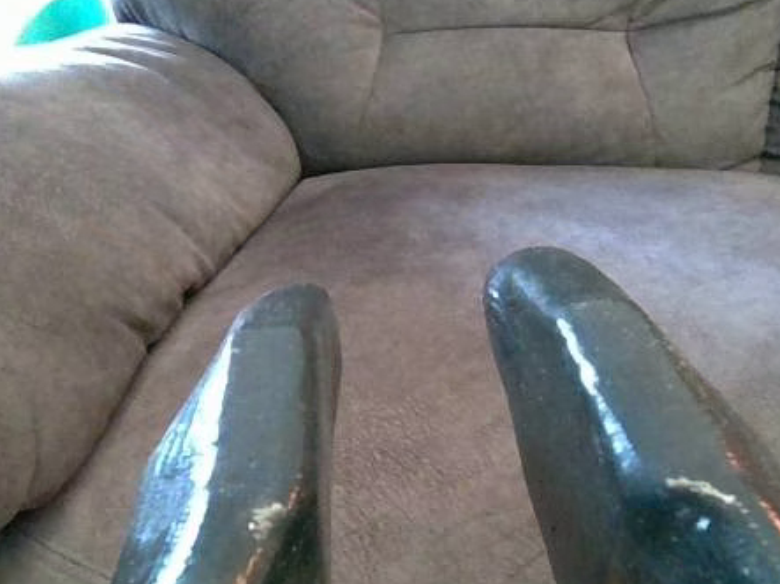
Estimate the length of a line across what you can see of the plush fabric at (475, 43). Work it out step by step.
True size ≈ 53.2 cm
Edge pixels: (201, 43), (777, 43)
Size in the image = 777 − 201 = 576 px
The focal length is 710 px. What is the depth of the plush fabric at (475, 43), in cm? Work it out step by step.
Distance from the camera = focal length × true size / size in the image = 710 × 53.2 / 576 = 65.6 cm
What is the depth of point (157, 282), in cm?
39.6
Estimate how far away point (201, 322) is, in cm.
40.8
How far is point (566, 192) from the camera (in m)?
0.54
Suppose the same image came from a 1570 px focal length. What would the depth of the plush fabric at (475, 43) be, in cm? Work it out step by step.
Distance from the camera = focal length × true size / size in the image = 1570 × 53.2 / 576 = 145.0 cm
